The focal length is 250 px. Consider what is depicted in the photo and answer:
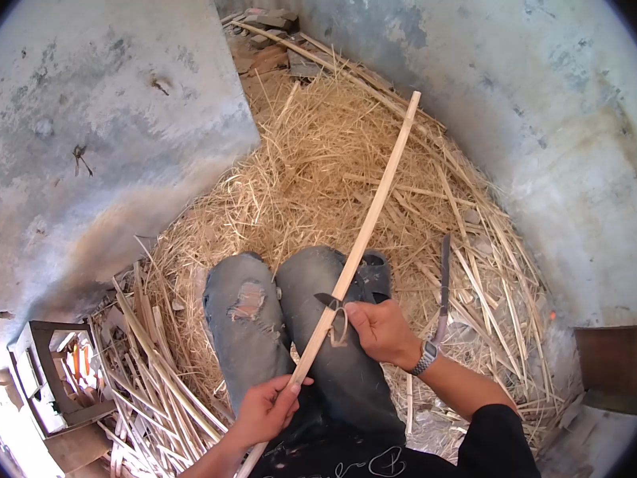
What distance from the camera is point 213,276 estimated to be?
33.5 centimetres

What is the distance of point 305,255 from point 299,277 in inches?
1.56

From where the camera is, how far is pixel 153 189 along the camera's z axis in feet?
2.058

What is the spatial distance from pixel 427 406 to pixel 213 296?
870 millimetres

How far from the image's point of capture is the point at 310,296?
13.06 inches

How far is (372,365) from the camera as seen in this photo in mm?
356

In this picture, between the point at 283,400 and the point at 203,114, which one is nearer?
the point at 283,400

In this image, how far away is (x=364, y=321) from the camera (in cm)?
31.9

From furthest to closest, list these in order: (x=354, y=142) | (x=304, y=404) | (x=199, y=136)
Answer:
(x=354, y=142) → (x=199, y=136) → (x=304, y=404)

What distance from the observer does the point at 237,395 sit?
0.334m

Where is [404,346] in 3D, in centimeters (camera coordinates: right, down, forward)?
(12.5, 15.5, 31.5)

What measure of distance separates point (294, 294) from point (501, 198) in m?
0.990

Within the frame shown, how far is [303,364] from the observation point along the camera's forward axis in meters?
0.310

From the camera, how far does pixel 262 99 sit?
3.167 ft

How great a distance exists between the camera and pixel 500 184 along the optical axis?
2.634ft

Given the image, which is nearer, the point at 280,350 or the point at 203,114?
the point at 280,350

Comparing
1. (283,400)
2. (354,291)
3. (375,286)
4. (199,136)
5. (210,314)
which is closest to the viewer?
(283,400)

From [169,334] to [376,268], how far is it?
79.9cm

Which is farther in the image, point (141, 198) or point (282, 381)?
point (141, 198)

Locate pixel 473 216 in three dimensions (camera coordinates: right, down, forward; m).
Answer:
(0.601, -0.086, 0.817)

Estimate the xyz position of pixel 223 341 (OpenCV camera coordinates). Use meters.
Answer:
(-0.139, 0.151, 0.321)

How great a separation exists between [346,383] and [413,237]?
0.584m

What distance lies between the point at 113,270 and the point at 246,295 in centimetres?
85.7
